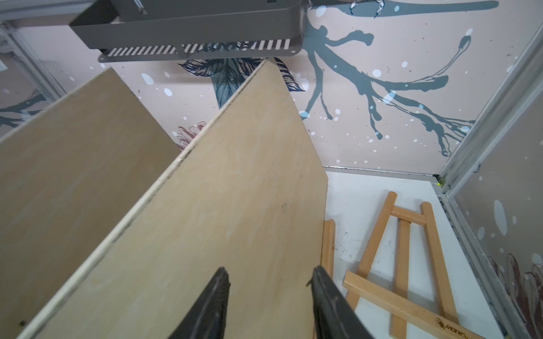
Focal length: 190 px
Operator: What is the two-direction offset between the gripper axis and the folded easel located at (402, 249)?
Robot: In the end effector's frame, pointing the fingers straight at the folded easel located at (402, 249) calls for a shift of 26.7 centimeters right and 22.5 centimeters down.
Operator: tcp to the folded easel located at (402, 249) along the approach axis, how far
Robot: Estimated 21.7 centimeters.
